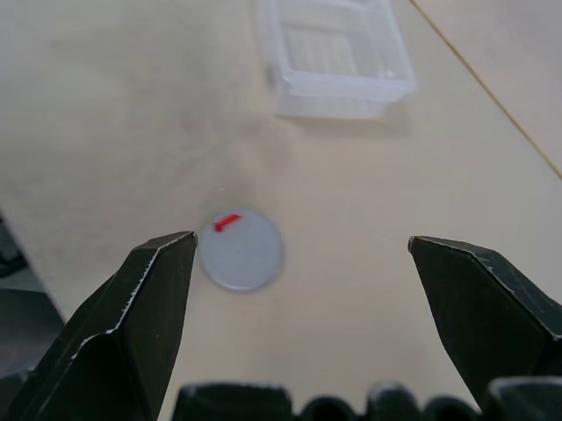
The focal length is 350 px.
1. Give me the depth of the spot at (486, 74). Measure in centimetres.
Estimated at 34.9 cm.
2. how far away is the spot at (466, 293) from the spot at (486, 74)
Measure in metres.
About 0.359 m.
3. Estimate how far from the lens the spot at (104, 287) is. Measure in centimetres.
Roughly 6.7 cm.
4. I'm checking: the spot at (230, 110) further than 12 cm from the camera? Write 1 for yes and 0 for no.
1
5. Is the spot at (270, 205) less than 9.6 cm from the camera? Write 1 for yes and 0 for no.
0
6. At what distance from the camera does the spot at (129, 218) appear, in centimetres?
19.7 cm.
